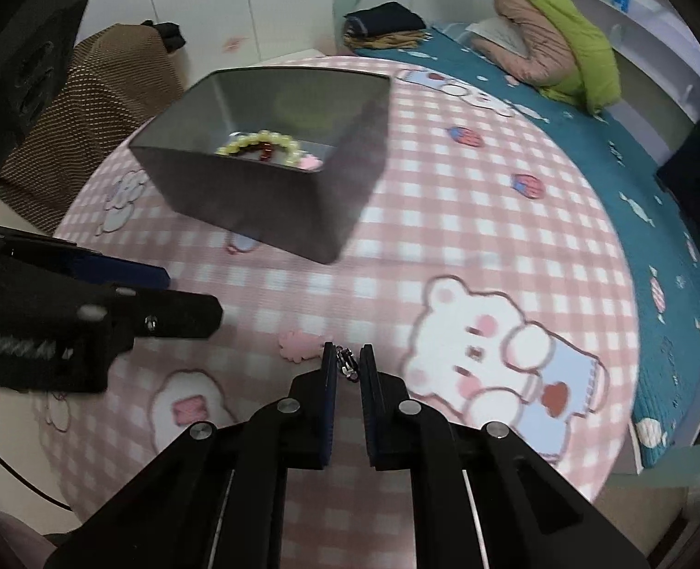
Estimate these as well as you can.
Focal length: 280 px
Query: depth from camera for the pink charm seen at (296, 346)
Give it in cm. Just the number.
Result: 13.5
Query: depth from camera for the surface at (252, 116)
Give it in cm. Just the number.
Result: 18.8
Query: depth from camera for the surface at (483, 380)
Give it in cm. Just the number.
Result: 12.3
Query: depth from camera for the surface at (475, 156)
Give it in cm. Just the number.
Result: 18.8
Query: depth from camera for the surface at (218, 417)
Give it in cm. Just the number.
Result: 12.0
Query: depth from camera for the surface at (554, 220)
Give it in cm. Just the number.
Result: 16.1
